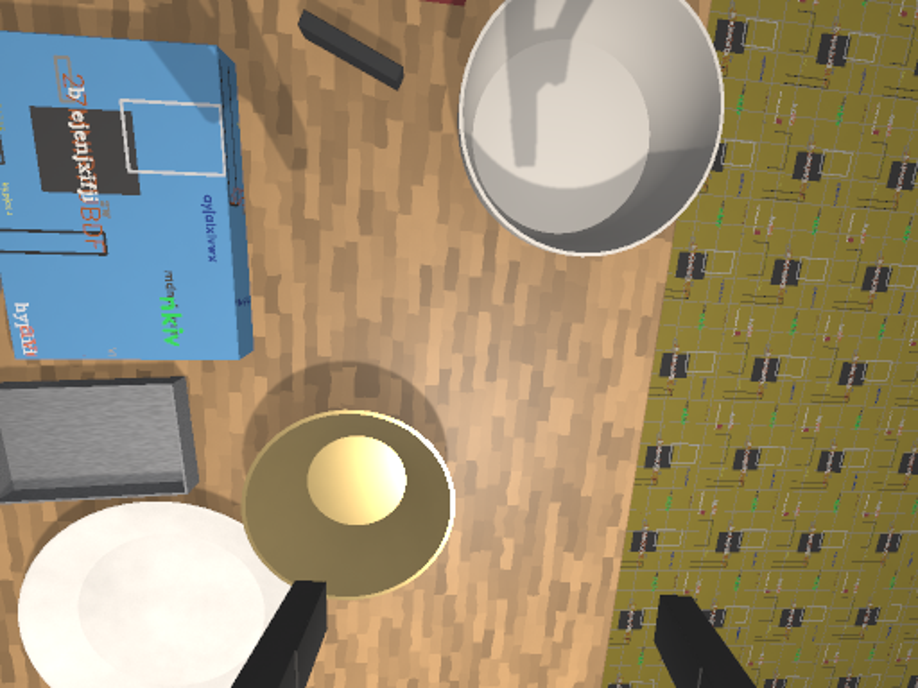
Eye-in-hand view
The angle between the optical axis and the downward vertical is 13°.
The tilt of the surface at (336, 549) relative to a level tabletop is 50°.
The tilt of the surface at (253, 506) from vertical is 41°.
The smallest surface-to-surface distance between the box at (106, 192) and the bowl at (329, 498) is 53 mm.
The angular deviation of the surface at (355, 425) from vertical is 40°.
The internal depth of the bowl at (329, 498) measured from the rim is 38 mm.
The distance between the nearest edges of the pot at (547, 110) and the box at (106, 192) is 136 mm.
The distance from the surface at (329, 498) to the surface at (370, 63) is 298 mm.
